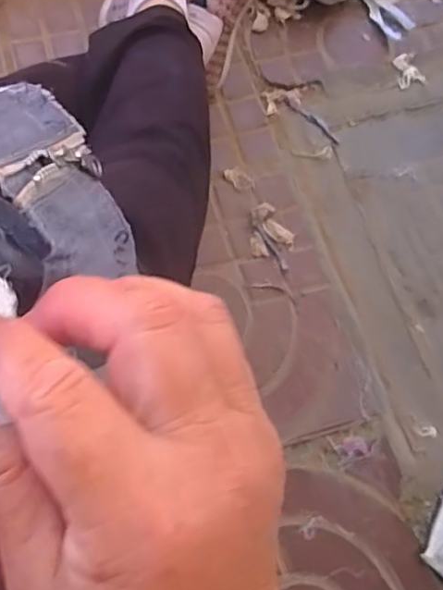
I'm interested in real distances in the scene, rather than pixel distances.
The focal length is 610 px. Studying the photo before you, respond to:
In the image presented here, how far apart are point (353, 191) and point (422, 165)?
0.101 m

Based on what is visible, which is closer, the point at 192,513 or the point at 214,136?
the point at 192,513

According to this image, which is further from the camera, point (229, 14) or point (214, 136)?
point (214, 136)

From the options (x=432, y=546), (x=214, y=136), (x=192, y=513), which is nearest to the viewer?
(x=192, y=513)

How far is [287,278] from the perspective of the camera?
0.698 metres

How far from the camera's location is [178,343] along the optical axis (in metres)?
0.153

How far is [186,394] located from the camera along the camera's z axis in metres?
0.153

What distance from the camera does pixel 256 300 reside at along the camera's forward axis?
687 millimetres

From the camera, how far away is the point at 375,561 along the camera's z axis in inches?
25.23

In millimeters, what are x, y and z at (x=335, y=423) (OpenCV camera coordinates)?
(109, 123, 670)

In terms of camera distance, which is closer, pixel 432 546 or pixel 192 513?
pixel 192 513

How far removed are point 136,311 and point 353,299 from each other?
22.83 inches

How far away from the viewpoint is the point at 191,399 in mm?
153

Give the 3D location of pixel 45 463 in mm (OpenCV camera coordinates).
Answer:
(-39, 36, 139)

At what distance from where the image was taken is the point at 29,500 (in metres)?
0.152

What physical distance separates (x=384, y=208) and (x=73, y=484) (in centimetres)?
68.3

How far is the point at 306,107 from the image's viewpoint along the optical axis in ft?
2.570

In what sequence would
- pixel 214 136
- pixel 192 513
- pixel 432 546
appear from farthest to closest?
pixel 214 136 → pixel 432 546 → pixel 192 513

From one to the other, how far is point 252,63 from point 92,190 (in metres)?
0.616

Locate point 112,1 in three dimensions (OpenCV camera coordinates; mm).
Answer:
(-124, -335, 648)

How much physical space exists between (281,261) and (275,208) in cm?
6.6

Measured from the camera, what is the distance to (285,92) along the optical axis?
2.572ft
